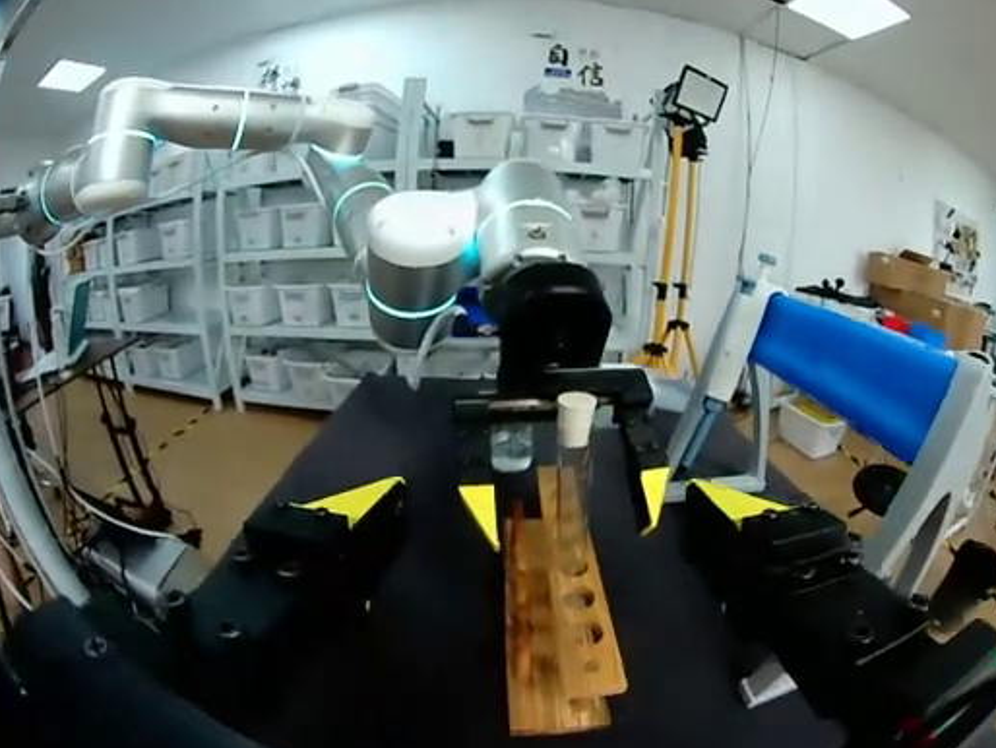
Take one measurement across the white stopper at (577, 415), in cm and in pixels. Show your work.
Actual size: about 3.0 cm
Endpoints: (577, 392), (577, 446)
Apparent size = 446 - 392 = 54 px
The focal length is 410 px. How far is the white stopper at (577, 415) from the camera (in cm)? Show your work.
Distance = focal length * actual size / apparent size = 410 * 3.0 / 54 = 22.8 cm
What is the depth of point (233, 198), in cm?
189.0
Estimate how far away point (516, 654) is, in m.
0.24
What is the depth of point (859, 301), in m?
1.83
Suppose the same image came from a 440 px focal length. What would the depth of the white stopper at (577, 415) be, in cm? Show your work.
Distance = focal length * actual size / apparent size = 440 * 3.0 / 54 = 24.4 cm
